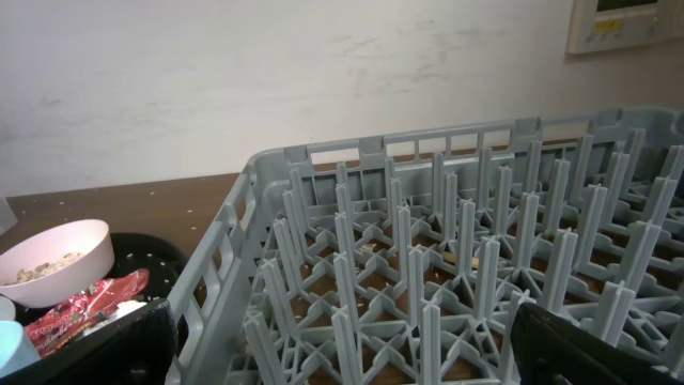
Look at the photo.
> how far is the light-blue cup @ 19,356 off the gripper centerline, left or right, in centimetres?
Left: 20.4 centimetres
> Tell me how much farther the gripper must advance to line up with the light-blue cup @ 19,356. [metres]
0.083 metres
